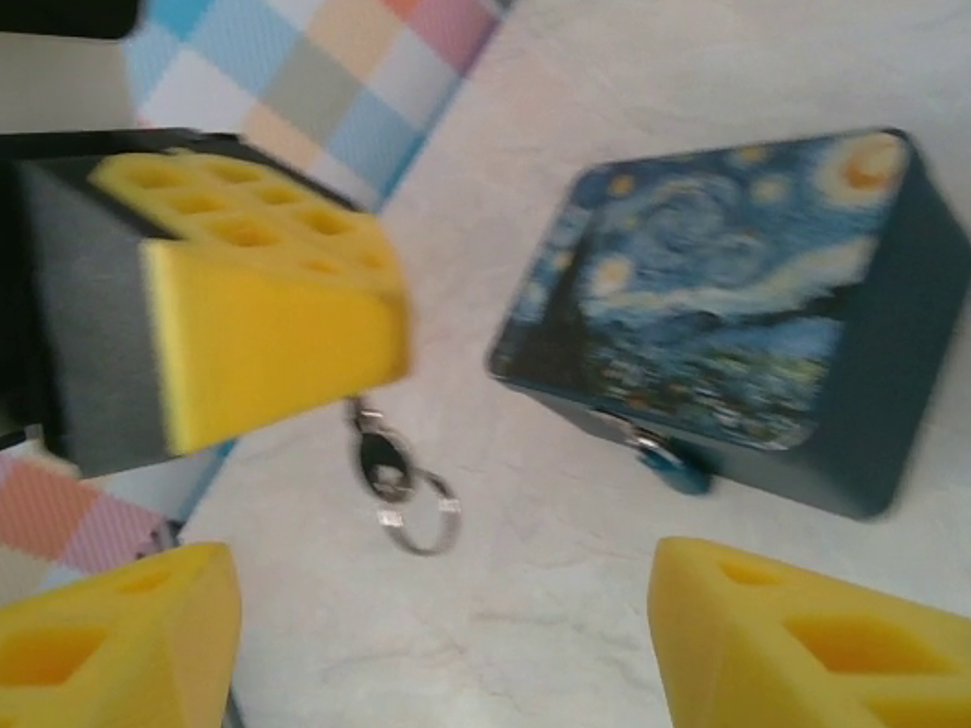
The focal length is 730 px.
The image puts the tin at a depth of 27 centimeters.
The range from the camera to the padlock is 31 centimeters.
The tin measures 18 centimeters across.
